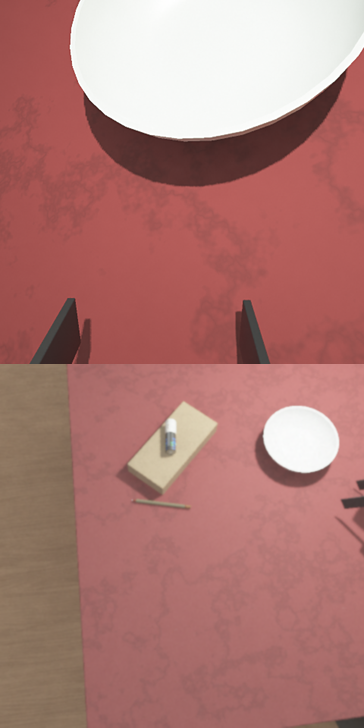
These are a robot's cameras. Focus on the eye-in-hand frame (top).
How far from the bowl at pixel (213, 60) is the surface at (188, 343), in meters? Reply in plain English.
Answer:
The Euclidean distance from the surface at (188, 343) to the bowl at pixel (213, 60) measures 0.154m.
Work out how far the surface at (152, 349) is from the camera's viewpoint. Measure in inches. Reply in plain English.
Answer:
The surface at (152, 349) appears at a camera distance of 5.2in.
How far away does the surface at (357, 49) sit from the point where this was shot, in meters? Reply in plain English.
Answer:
The surface at (357, 49) lies at roughly 0.107m from the camera.
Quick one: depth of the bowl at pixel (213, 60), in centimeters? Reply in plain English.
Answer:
The bowl at pixel (213, 60) sits 16.7cm from the camera.
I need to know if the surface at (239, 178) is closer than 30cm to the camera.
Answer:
Yes
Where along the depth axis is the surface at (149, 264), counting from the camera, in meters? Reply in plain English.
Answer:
The camera sees the surface at (149, 264) at a depth of 0.145m.
